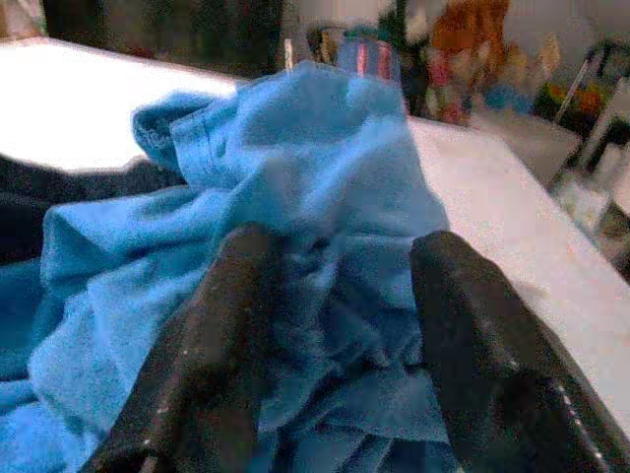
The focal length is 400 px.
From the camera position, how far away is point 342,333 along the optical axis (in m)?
0.101

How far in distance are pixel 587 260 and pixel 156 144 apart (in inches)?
14.25

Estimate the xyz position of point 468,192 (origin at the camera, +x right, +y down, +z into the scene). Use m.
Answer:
(0.165, -0.042, 0.429)

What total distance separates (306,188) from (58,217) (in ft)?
0.237

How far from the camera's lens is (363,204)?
11.6cm

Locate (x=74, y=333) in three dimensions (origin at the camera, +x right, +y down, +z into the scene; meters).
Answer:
(-0.060, 0.026, 0.099)

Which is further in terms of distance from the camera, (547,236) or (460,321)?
(547,236)

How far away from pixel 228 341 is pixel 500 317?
44 mm

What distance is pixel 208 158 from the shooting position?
12.9 centimetres

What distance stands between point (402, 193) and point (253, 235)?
0.056m

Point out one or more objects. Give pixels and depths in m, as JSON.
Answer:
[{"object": "blue cloth", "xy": [325, 197], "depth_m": 0.107}]

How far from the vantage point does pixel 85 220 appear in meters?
0.113

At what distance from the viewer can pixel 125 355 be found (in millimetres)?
89

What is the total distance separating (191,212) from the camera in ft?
0.351

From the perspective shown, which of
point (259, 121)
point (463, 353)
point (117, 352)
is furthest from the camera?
point (259, 121)

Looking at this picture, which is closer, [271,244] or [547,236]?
[271,244]

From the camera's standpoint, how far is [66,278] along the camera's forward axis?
0.377ft

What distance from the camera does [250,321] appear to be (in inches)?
2.68
